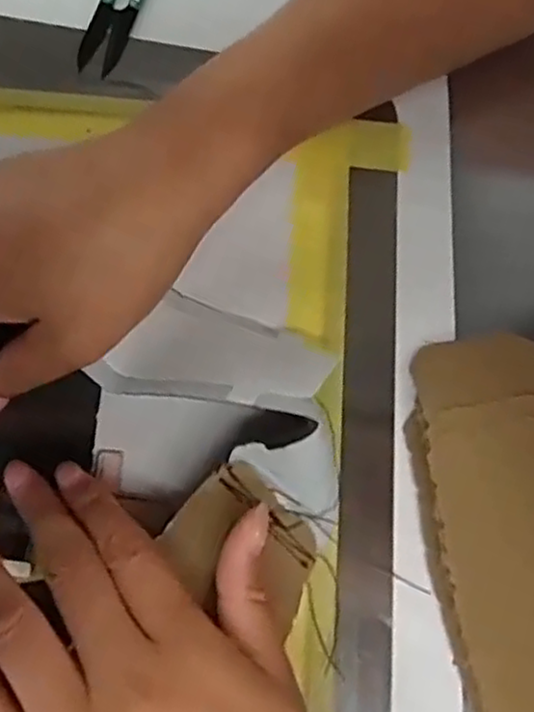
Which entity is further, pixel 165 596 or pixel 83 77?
pixel 83 77

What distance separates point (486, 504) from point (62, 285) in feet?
0.578

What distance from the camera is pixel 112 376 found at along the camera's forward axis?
0.273m

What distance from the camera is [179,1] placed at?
328mm

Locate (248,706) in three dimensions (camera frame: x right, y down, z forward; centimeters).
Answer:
(-0.7, 9.7, 22.4)

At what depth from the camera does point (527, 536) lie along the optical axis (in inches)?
11.44

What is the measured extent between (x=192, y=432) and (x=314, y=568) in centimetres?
6.7

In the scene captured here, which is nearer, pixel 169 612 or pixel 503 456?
pixel 169 612

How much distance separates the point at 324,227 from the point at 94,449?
0.442ft

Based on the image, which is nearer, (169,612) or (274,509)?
(169,612)

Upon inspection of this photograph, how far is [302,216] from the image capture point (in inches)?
12.33

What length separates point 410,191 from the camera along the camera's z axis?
12.61 inches

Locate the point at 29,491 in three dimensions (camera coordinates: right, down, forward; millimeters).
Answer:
(-89, 49, 267)

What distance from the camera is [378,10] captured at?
0.818ft

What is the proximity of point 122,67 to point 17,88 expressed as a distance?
0.052 meters

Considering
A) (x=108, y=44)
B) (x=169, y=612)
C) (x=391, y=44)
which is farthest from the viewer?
(x=108, y=44)

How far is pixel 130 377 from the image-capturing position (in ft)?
0.900

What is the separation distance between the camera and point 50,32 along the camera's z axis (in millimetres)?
320

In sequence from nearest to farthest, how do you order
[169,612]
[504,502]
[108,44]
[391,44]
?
[169,612], [391,44], [504,502], [108,44]

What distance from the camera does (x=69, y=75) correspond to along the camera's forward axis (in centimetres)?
31.8

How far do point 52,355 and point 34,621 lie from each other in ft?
0.272

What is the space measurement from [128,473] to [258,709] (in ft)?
0.320

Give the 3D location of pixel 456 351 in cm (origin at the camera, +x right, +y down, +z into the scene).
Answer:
(7.6, -0.4, 30.4)
